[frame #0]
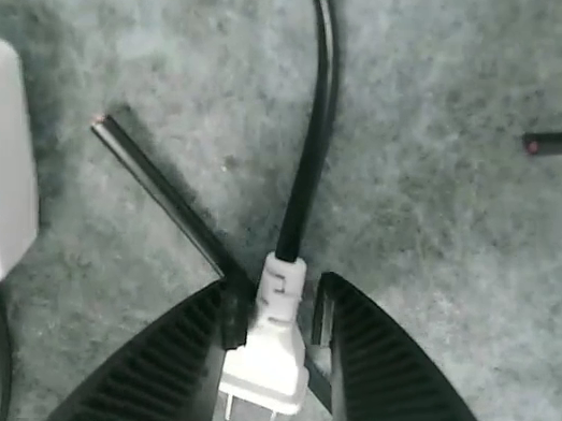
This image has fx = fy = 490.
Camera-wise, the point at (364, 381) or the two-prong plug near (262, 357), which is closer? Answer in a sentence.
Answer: Of the point at (364, 381) and the two-prong plug near (262, 357), the camera is closer to the point at (364, 381).
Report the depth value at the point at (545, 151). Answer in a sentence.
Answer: Seen from the camera, the point at (545, 151) lies at a depth of 11.3cm.
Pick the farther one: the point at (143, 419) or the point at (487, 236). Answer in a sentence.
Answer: For the point at (143, 419) versus the point at (487, 236), the deeper object is the point at (487, 236).
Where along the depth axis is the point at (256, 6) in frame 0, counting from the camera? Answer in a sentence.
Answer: Along the camera's viewing axis, the point at (256, 6) in frame 0 is 11.1cm out.
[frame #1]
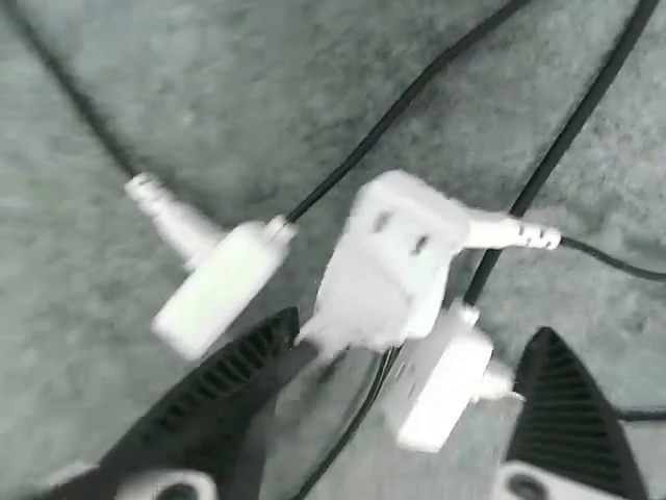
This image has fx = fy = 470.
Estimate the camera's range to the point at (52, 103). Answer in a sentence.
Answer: The point at (52, 103) has a depth from the camera of 17.1cm.
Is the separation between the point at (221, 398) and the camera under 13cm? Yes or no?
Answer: Yes.
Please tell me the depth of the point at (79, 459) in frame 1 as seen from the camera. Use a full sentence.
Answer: The distance from the camera to the point at (79, 459) in frame 1 comes out to 22.5cm.
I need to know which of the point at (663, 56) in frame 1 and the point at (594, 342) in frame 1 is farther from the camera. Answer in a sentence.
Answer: Out of the point at (663, 56) in frame 1 and the point at (594, 342) in frame 1, the one further from the camera is the point at (594, 342) in frame 1.
